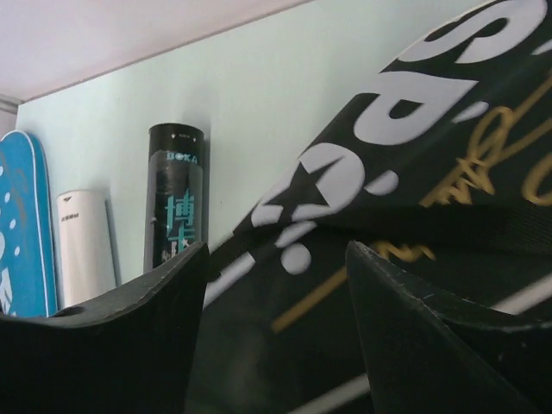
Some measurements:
Depth ordering question: point [82, 68] in front of point [227, 107] relative to the camera? Answer in JSON. -> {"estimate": false}
Is it point [174, 230] or point [172, 357] that's farther from the camera? Answer in JSON. -> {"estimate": "point [174, 230]"}
Can you tell if point [229, 47] is closer to the camera than point [168, 216]? Answer in JSON. -> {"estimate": false}
what is distance of point [103, 228] to the camera
Use centimetres. Answer in JSON. -> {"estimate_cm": 50.3}
How far is point [82, 68] from point [229, 47], in centimetres? Answer in JSON. -> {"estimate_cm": 32.0}
How much is the distance from point [227, 107] to point [172, 357], in centimetres? Answer in JSON. -> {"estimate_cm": 38.4}
